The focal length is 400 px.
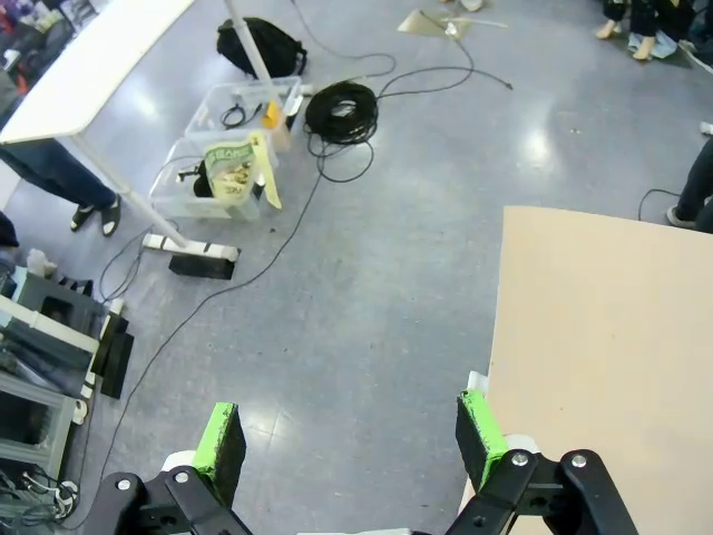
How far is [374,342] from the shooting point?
1.332 metres

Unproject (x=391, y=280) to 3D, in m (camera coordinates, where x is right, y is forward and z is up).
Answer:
(0.151, 1.406, -0.017)

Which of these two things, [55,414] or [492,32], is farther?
[492,32]

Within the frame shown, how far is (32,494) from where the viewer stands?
1.251 metres

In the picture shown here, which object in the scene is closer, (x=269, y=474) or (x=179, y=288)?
(x=269, y=474)

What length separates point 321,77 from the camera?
6.470 ft

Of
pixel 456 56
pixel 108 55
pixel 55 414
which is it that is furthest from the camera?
pixel 456 56

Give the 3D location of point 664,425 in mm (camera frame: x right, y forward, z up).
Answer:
(325, 303, -154)

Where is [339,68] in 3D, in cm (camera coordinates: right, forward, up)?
(-4.9, 196.6, 110.4)

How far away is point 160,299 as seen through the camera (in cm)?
162.2

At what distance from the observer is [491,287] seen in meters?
1.308

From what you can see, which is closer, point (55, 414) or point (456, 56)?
point (55, 414)

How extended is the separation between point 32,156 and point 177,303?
1.007 m

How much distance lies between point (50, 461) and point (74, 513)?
260 millimetres

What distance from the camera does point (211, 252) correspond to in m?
1.598

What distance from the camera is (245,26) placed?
1662 mm

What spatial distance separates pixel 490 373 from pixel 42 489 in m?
2.043

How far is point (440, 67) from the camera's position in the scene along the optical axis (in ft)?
5.920

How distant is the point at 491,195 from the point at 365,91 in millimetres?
821

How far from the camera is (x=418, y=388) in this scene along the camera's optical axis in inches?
48.80

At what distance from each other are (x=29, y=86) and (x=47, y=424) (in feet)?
8.134

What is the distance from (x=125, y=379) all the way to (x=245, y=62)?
1.727 metres

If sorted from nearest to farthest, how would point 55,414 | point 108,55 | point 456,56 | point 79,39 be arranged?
1. point 108,55
2. point 79,39
3. point 55,414
4. point 456,56
